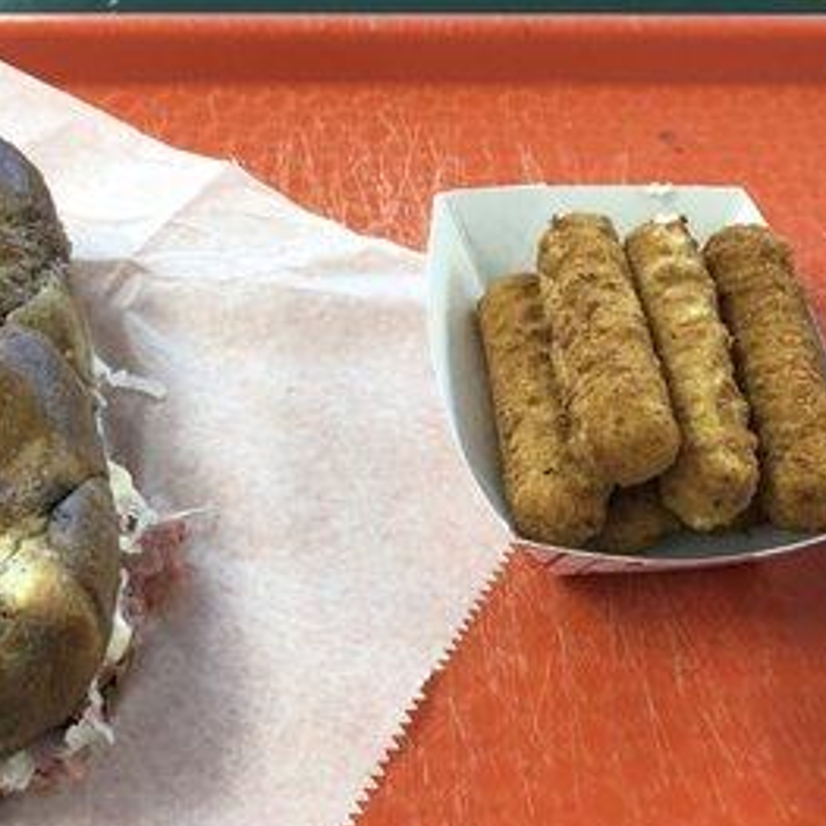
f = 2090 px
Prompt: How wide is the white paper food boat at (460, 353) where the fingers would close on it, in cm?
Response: 11.4 centimeters

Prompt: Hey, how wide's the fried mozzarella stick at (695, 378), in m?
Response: 0.018 meters

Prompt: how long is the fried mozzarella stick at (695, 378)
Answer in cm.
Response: 8.7 centimeters

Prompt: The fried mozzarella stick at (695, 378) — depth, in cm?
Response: 57.8 centimeters

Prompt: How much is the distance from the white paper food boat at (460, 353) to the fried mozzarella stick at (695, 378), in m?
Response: 0.072 meters

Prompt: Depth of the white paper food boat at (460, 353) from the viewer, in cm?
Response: 60.8 centimeters

